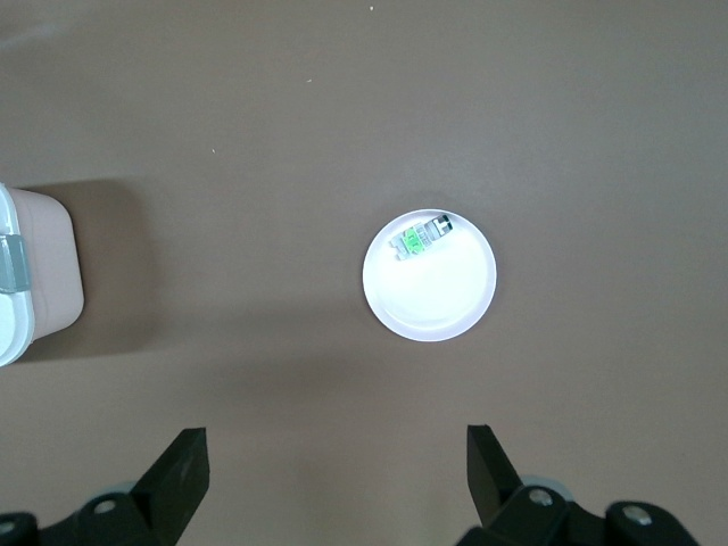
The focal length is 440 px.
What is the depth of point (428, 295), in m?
0.631
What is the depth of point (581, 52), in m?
0.594
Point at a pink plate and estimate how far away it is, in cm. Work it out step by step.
Pixel: (438, 302)
Opposite edges: (362, 275), (496, 275)
Size in pixels = 496 - 362 = 134 px
True size ≈ 18.8 cm
Distance from the camera = focal length × true size / size in pixels = 440 × 18.8 / 134 = 61.7 cm
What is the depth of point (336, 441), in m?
0.657
